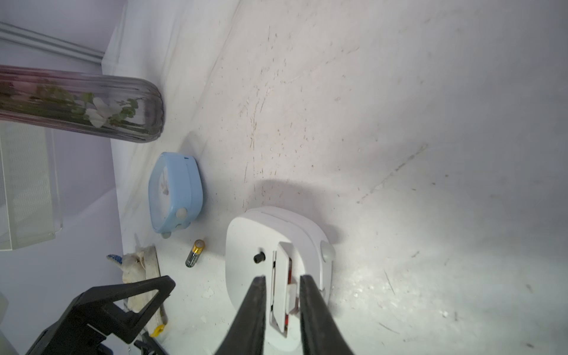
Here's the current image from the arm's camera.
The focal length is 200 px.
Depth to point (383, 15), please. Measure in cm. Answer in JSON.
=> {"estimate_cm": 12.5}
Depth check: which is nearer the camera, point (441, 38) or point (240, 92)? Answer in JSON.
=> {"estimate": "point (441, 38)"}
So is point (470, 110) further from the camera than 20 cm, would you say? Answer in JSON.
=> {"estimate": false}
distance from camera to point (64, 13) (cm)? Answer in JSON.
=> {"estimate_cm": 47.2}
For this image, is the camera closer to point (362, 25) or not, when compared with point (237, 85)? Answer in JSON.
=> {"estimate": true}
